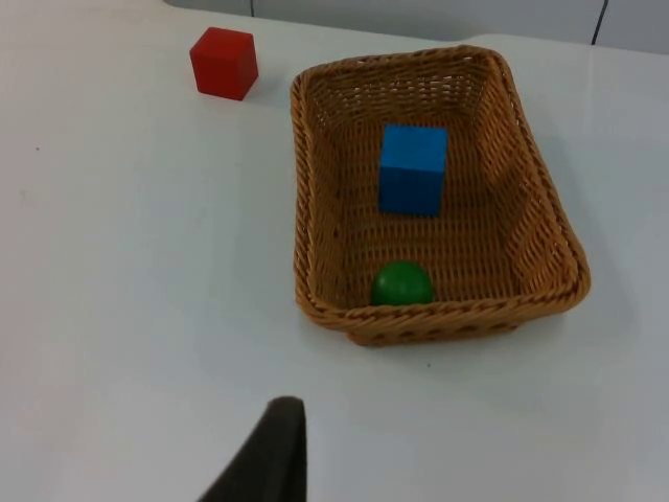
Give me the depth of pixel [517, 298]. In mm, please. Just the number.
Answer: 406
How far from the camera would you say pixel [90, 470] is, in mm? Just the number.
Answer: 411
how far away is pixel [23, 481] from the camera in this shot
In mm, please. Just the number.
Answer: 408
